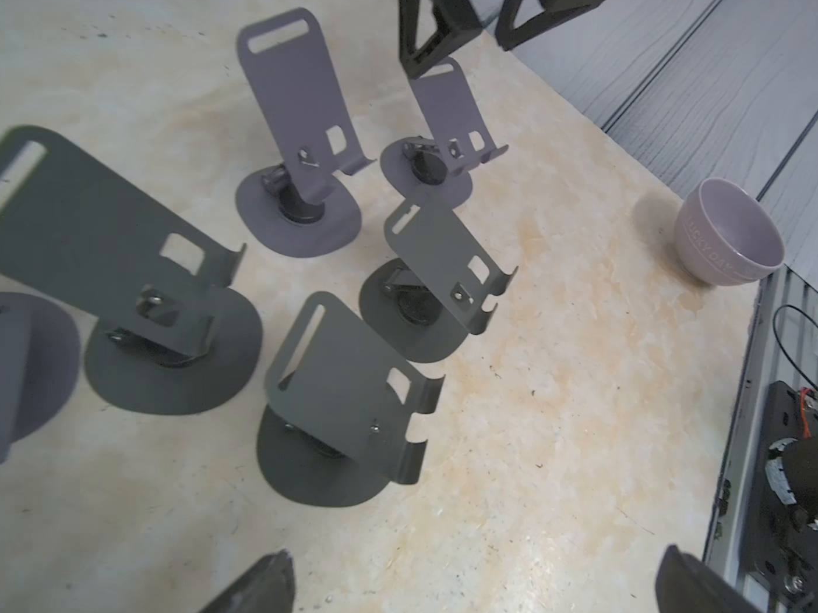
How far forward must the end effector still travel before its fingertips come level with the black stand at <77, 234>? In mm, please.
Looks like 91 millimetres.
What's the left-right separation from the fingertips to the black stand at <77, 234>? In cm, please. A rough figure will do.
It's 15 centimetres left.
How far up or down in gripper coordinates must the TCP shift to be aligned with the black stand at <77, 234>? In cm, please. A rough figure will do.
The gripper should go 6 centimetres up.
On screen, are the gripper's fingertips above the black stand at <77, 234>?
No.
